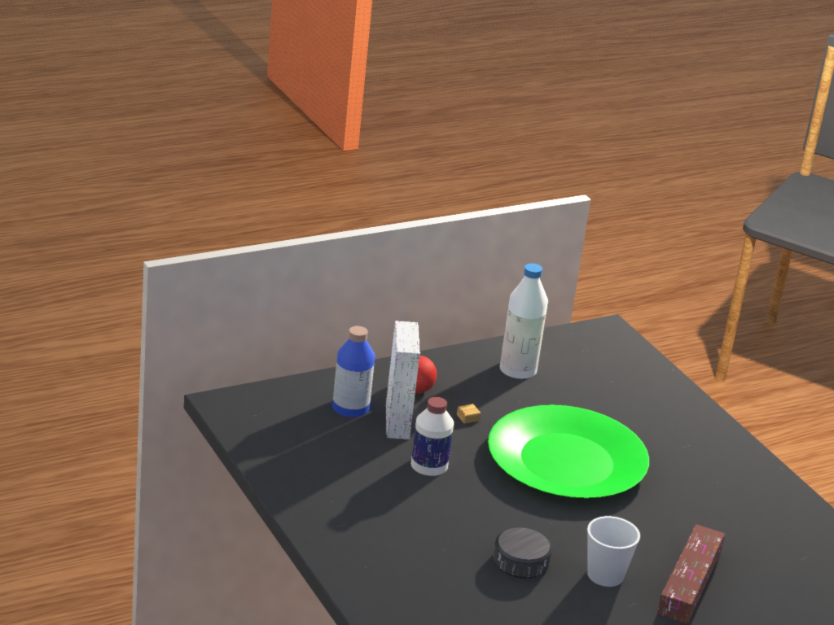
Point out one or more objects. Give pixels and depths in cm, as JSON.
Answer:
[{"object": "bottle", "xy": [524, 325], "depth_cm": 321.9}]

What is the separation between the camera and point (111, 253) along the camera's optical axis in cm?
518.4

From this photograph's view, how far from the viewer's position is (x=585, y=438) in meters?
3.12

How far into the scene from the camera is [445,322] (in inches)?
138.92

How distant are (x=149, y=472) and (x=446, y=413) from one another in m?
0.68

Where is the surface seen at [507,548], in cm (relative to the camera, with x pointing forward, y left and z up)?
(278.7, -13.4, -35.0)

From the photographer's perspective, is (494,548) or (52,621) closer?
(494,548)

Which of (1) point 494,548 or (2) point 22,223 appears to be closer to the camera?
(1) point 494,548

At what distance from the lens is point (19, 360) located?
4671mm

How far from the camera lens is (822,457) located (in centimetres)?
465.9

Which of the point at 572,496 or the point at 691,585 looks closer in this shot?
the point at 691,585

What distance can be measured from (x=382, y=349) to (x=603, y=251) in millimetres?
2105

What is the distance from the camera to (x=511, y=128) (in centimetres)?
618.1

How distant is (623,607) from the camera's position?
9.028 feet

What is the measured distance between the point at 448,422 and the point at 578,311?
88.65 inches

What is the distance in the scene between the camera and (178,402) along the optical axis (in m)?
3.33

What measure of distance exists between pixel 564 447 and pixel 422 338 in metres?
0.52

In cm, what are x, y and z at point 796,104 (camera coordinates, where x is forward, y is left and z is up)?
(660.1, -132.9, 72.9)
